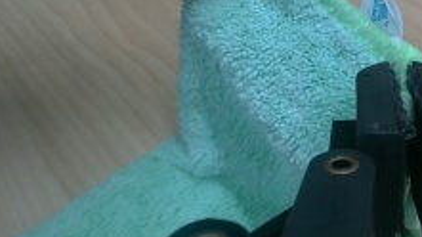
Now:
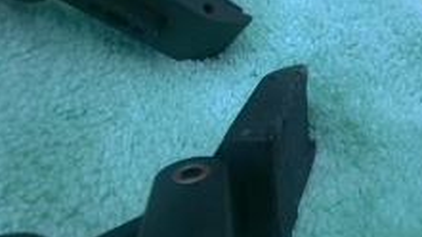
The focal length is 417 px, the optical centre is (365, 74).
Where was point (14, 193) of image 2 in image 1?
out of view
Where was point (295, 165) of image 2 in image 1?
on the gripper
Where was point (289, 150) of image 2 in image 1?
on the gripper
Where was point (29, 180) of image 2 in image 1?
out of view
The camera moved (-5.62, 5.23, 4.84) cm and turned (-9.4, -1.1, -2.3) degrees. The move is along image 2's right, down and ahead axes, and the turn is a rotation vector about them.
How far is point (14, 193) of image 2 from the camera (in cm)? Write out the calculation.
Same point in image 1: out of view, so can't triangulate
Estimated depth ≈ 8.2 cm
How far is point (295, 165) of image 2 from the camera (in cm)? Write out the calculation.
Same point in image 1: it moves with the camera, so can't triangulate
Estimated depth ≈ 7.6 cm
